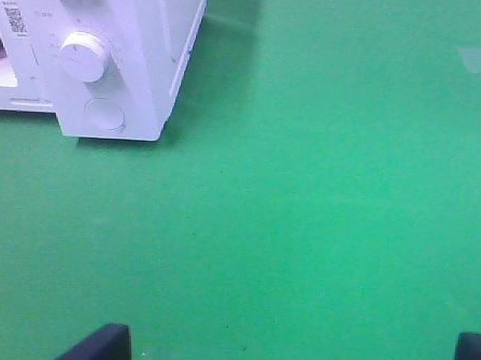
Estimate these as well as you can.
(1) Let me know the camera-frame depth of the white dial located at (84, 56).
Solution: 17.0 inches
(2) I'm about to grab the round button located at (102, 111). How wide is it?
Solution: 1.3 inches
